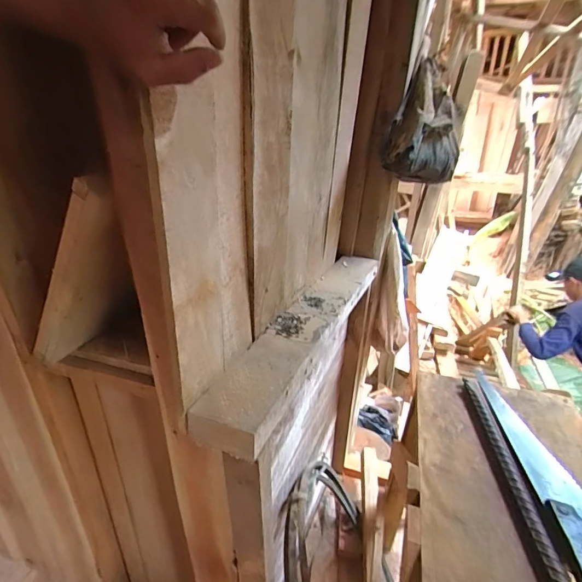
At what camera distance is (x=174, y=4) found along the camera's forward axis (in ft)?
0.81

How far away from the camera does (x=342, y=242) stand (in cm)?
98.5

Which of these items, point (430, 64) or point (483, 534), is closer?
point (483, 534)

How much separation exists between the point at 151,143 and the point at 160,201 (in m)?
0.05

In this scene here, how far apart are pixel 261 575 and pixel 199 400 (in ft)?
1.11

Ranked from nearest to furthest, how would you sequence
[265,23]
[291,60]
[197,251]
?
[197,251], [265,23], [291,60]

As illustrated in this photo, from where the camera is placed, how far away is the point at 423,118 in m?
0.72

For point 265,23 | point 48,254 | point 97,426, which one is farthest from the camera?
point 97,426

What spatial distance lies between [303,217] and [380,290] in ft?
1.35

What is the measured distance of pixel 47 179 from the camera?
58.4cm

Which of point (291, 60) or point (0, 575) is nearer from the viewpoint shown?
point (291, 60)

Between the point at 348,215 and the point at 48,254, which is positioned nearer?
the point at 48,254

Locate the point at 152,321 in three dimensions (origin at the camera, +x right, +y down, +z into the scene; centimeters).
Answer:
(-18.2, 4.1, 50.0)

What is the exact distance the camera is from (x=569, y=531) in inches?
19.15

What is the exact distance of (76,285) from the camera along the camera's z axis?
49.1cm

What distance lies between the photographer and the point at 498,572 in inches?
18.33

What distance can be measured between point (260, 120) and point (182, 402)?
374 millimetres

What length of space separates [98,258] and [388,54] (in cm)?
72.5

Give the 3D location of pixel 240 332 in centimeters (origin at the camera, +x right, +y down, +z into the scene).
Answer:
(-7.5, 6.3, 57.5)

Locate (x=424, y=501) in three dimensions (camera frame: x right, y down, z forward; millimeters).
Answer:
(192, 302, 548)

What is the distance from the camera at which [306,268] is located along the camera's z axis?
747 mm

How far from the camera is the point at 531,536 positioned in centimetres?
49.2

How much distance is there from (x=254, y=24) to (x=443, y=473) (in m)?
0.67
